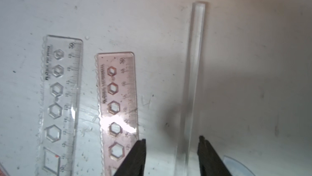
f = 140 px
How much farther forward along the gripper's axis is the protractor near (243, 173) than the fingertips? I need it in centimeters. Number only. 0.8
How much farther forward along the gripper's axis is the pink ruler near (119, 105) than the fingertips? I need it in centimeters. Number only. 2.9
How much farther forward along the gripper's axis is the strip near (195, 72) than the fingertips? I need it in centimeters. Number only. 4.0
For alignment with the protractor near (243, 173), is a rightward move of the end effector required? Yes
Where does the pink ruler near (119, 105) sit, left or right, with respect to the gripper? left
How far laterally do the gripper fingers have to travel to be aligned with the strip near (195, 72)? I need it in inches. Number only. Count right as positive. 0.8
